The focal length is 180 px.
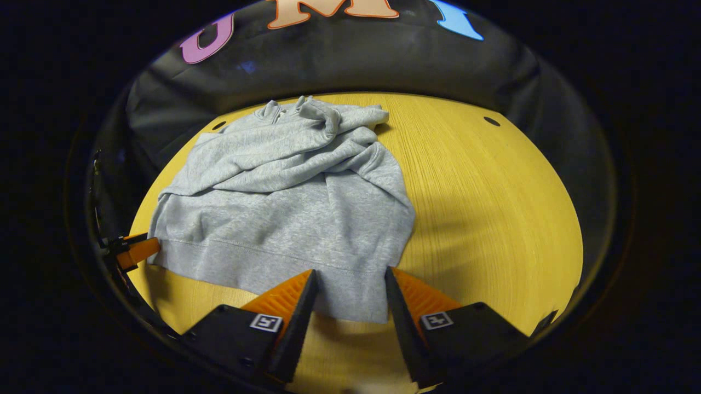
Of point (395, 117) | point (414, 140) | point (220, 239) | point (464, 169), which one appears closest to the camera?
point (220, 239)

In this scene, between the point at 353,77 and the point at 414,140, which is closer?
the point at 414,140

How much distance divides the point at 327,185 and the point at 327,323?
0.169 meters

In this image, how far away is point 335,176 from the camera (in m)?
0.215

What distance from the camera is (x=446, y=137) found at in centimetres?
28.1

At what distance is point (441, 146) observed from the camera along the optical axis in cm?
26.3

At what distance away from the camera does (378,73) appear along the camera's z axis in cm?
38.3

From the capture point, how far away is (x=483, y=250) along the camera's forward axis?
15.2cm

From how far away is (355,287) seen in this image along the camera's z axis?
0.136m

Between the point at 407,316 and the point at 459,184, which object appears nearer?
the point at 407,316

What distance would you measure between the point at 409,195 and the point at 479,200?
0.341 ft

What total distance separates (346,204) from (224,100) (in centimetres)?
69.5

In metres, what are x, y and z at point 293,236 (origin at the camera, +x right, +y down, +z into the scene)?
(-0.060, 0.041, 0.172)

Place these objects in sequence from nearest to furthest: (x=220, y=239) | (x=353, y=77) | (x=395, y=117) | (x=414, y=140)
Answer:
(x=220, y=239), (x=414, y=140), (x=395, y=117), (x=353, y=77)

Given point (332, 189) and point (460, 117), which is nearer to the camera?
point (332, 189)

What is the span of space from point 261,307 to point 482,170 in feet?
1.094

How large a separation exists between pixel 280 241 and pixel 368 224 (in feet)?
0.308

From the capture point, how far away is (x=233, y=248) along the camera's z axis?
0.150m

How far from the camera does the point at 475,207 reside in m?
0.187

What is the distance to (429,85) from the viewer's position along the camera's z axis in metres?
0.393

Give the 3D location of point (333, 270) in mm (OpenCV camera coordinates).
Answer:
(-16, 70, 145)

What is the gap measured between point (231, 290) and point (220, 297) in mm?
23

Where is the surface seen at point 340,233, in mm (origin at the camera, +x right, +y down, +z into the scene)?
(-10, 35, 165)
